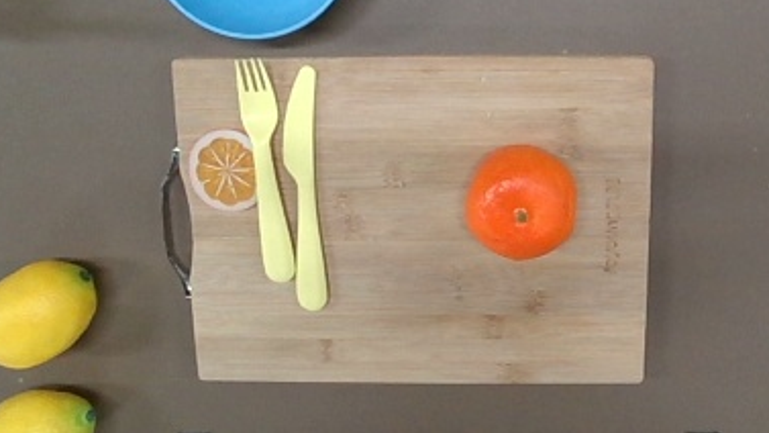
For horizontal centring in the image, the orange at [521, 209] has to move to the left.
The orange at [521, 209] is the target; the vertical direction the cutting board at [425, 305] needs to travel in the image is up.
